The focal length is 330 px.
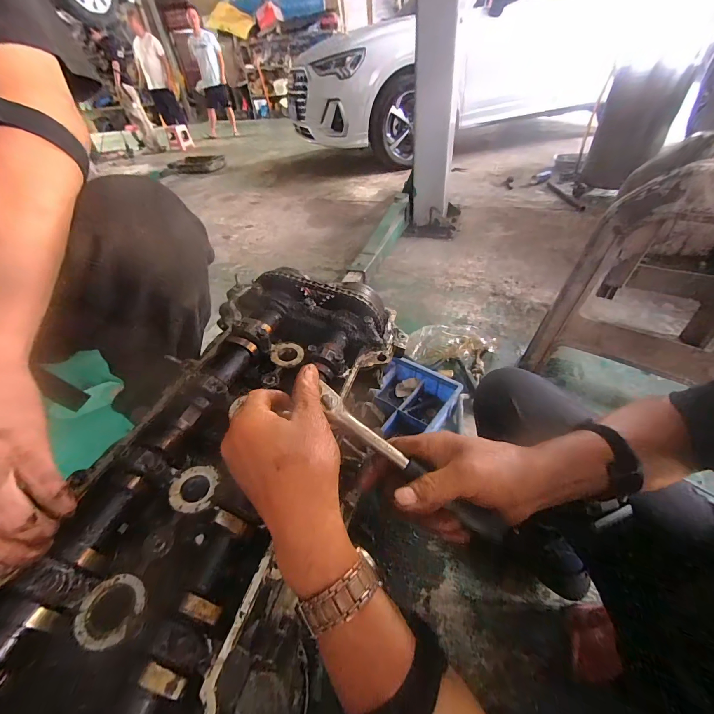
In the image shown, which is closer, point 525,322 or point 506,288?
point 525,322

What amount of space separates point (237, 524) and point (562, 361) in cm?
116.3

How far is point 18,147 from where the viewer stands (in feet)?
0.811

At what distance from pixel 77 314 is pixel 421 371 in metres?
0.795

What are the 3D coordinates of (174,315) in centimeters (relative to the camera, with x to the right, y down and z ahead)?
(-34.1, -7.7, 61.1)

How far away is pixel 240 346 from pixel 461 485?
279mm

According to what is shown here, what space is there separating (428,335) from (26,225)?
1035mm

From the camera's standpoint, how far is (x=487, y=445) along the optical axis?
0.249 meters

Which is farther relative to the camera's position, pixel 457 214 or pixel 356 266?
pixel 457 214

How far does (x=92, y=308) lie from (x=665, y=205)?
1078mm

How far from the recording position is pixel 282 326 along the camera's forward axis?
422 millimetres

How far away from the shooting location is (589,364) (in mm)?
1068

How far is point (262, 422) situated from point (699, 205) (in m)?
0.890

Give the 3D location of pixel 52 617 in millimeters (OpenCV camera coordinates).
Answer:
(-198, 170, 213)

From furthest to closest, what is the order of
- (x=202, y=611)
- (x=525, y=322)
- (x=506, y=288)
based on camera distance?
(x=506, y=288) → (x=525, y=322) → (x=202, y=611)

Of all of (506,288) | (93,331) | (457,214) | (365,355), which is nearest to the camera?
(365,355)

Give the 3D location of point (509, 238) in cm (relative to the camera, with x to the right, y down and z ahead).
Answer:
(84.9, -65.9, 181.6)

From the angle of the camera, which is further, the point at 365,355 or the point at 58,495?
the point at 365,355

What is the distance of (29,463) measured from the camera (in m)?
0.208

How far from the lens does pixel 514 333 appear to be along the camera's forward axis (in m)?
1.190

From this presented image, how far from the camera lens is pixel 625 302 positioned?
1.315 m

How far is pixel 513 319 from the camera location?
1.258 metres

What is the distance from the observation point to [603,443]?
0.281m
